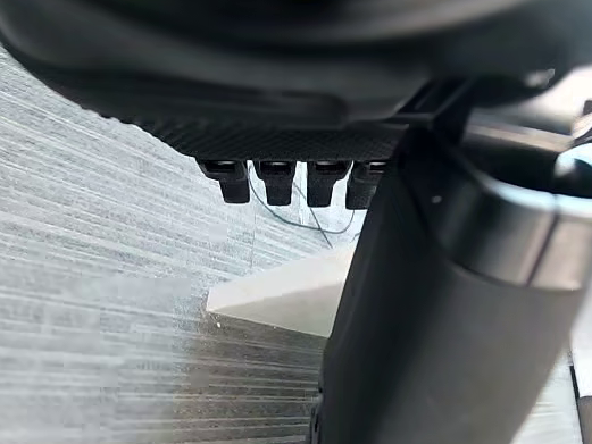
- Estimate depth: pixel (227,7). (Unit: centimeters) Number only.
= 4.2
- distance camera pixel (41,225)
(Unit: centimeters) Number only.
= 56.1
- What's the camera depth reading for pixel (8,369) (centimeters)? Number only.
= 47.7
- Pixel (163,258) and pixel (275,367): which one is nearer to the camera?
= pixel (163,258)
- Estimate the distance between the camera and pixel (149,61). (Unit: centimeters) Number only.
= 4.7
- Please verify whether the lens is less than 8.2 centimetres from pixel (580,157).
= yes
